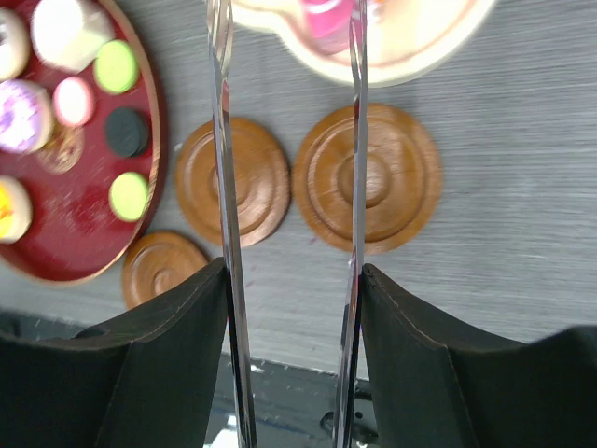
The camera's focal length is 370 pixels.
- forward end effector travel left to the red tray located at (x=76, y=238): 15.0 centimetres
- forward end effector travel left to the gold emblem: 21.2 centimetres
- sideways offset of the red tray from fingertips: left 23.4 centimetres
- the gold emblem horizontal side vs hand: left
